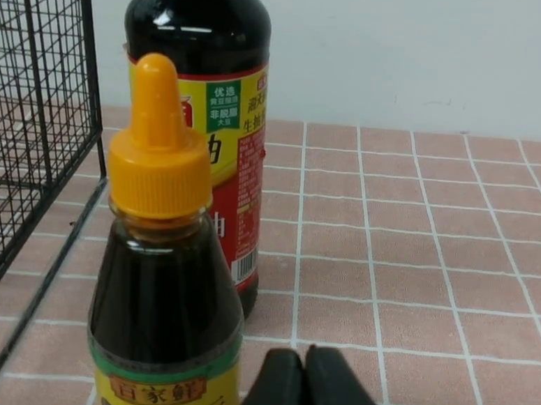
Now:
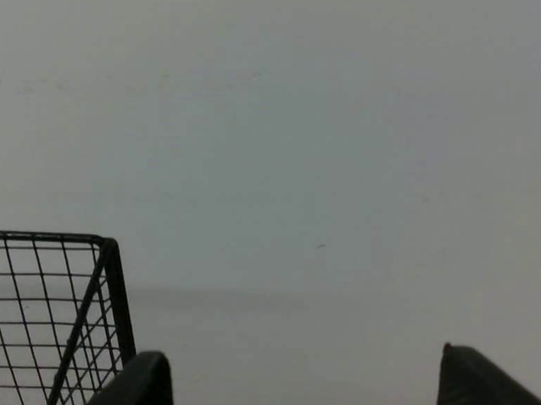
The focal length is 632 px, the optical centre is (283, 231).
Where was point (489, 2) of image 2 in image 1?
out of view
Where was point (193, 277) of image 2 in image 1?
out of view
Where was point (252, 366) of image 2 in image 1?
hidden
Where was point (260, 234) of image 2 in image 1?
out of view
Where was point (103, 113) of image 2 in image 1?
out of view
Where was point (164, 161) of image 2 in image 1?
out of view
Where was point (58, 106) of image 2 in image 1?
out of view
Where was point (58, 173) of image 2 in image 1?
out of view
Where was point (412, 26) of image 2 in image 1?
out of view
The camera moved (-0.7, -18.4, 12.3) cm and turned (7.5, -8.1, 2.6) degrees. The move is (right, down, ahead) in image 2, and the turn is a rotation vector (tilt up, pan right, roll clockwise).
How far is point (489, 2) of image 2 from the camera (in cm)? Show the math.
Match in image 1: out of view, so can't triangulate
Depth by eye ≈ 32.2 cm
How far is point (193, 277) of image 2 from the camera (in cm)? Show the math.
Match in image 1: out of view, so can't triangulate
Depth by eye ≈ 43.0 cm
